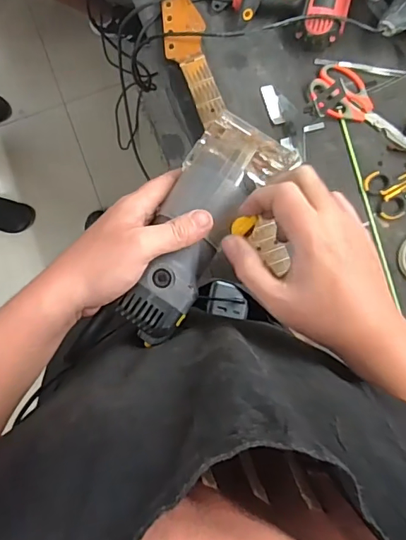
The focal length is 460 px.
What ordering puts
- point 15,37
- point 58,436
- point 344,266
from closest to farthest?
point 58,436 → point 344,266 → point 15,37

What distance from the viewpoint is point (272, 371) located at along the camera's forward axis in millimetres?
362

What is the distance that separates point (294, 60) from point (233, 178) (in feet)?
1.532

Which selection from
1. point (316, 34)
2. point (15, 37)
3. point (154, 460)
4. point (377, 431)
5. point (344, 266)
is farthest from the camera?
point (15, 37)

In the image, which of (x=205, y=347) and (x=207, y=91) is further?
(x=207, y=91)

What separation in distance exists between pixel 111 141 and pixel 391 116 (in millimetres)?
929

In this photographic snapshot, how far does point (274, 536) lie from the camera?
0.719ft

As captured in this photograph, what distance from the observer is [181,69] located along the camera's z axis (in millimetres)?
715

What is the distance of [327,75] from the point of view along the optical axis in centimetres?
74.8

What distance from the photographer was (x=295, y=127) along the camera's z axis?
0.738m

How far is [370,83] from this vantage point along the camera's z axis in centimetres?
78.0

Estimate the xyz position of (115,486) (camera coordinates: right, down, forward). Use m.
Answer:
(-0.042, 0.100, 0.225)

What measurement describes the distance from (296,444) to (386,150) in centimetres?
67.4

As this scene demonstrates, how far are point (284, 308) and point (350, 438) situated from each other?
0.343 feet

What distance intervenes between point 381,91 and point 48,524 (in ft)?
2.566

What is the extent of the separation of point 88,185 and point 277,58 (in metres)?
0.862

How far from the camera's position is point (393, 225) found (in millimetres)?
758

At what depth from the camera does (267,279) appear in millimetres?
376

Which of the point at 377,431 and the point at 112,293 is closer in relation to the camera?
the point at 377,431

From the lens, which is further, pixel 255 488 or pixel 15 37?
pixel 15 37

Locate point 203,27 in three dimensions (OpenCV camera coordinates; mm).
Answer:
(0, -399, 731)

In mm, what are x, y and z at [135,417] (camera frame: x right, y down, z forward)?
(-40, 83, 271)

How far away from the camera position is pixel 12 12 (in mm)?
1406
